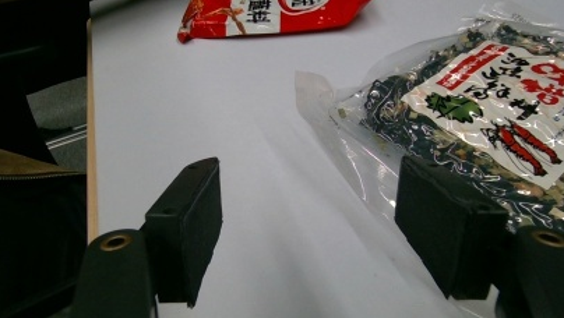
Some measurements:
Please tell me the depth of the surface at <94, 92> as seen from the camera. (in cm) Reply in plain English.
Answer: Close to 29.1 centimeters.
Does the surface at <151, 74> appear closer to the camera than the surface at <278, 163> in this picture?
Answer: No.
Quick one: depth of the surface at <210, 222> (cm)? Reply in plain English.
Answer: I'd estimate 8.6 centimeters.
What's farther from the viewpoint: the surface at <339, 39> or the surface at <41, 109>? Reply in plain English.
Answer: The surface at <41, 109>, it's more distant.
